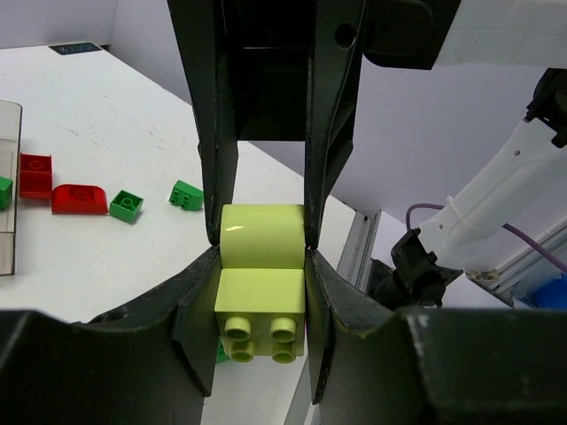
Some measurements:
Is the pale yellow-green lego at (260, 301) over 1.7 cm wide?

Yes.

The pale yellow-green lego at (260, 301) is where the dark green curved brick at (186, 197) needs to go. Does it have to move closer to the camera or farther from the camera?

Closer.

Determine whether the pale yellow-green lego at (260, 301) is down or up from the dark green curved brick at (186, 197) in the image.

Down.

